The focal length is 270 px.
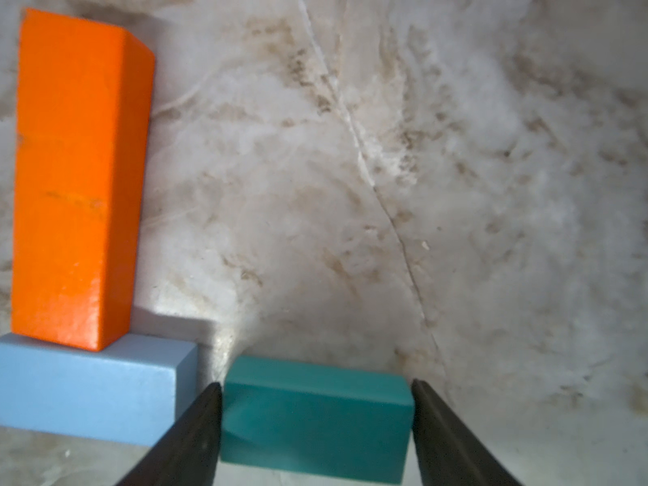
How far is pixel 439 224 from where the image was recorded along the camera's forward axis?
91mm

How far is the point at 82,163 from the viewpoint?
0.248ft

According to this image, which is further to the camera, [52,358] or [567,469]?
[567,469]

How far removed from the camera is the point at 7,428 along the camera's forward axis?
0.344 feet

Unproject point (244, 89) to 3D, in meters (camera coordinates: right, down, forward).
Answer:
(-0.025, -0.045, 0.086)

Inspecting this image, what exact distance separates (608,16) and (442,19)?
49 mm

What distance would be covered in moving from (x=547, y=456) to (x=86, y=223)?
174mm

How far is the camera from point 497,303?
9.5 cm

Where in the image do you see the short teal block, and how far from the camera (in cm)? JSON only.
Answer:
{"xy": [314, 416], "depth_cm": 8.4}

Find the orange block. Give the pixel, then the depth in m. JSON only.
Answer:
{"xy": [78, 181], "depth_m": 0.076}

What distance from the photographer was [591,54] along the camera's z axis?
8.4cm

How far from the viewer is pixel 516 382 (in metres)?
0.099

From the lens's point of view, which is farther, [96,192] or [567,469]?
[567,469]

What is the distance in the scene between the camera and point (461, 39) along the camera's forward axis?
83 millimetres

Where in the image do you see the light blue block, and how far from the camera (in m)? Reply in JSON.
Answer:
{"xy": [87, 391], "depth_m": 0.084}

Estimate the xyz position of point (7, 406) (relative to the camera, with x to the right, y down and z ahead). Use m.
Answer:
(-0.102, 0.049, 0.086)

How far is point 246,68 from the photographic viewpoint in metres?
0.085

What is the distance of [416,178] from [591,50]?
0.062 meters

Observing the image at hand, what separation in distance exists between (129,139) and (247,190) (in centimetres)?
3.6
